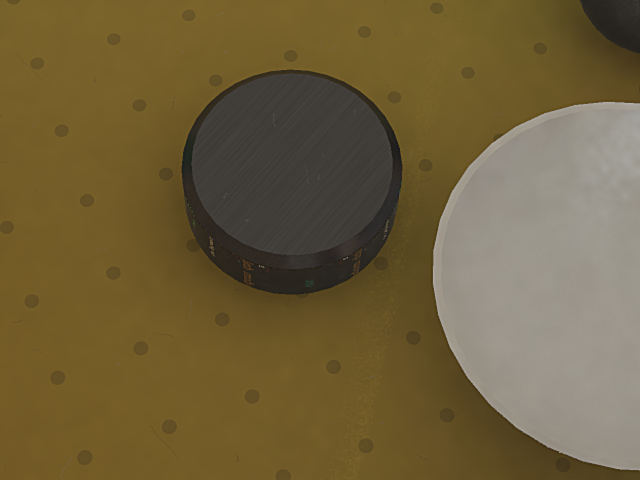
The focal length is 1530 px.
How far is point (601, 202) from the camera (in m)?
0.612
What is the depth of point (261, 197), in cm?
57.9
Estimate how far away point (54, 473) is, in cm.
57.1
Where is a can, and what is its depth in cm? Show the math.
Pixel: (291, 181)
Opposite edges: (291, 70), (291, 294)
Span in pixels = 294 - 70 = 224 px
Actual span ≈ 8.8 cm
Distance = focal length × actual span / span in pixels = 1530 × 8.8 / 224 = 60.1 cm
